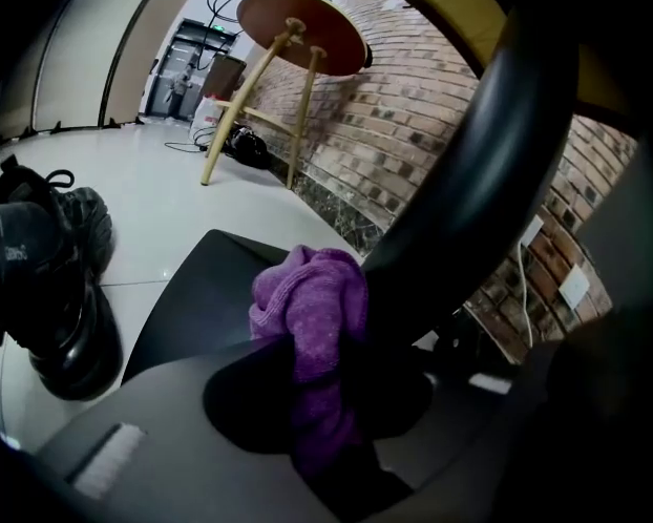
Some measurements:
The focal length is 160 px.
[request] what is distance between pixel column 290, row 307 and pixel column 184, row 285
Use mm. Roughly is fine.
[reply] around 147 mm
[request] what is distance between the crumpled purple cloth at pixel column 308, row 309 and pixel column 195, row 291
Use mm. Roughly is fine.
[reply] around 143 mm
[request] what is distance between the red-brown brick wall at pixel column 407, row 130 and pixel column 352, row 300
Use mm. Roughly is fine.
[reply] around 652 mm
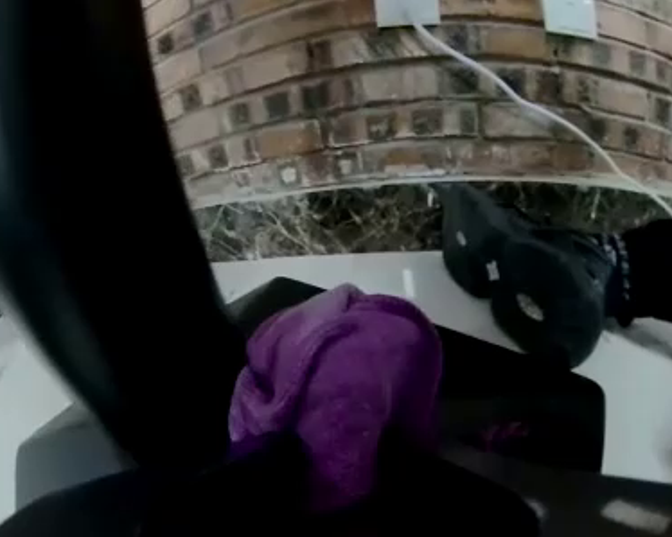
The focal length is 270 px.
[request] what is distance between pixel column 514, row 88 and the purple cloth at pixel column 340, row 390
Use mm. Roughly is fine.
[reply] around 480 mm
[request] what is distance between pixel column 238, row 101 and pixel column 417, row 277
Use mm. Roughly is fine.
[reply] around 425 mm
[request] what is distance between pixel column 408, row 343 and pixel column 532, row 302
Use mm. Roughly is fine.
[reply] around 184 mm
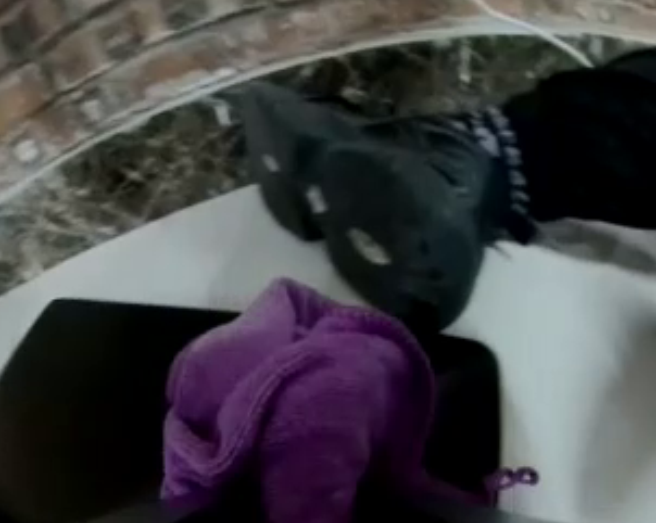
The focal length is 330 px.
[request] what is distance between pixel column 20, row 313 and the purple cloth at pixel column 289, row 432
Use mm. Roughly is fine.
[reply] around 468 mm
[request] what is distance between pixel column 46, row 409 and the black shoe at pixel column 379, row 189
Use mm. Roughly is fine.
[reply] around 240 mm
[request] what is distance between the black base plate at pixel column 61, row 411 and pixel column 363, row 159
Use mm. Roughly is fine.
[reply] around 233 mm
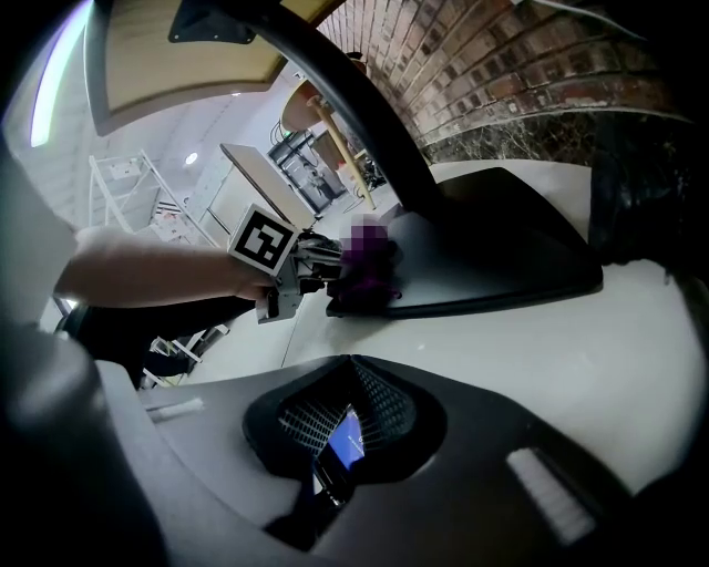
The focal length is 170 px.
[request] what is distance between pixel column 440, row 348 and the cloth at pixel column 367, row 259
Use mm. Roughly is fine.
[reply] around 161 mm
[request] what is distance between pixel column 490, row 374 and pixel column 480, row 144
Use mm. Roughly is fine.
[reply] around 734 mm
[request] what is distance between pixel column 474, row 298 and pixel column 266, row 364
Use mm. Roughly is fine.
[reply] around 465 mm
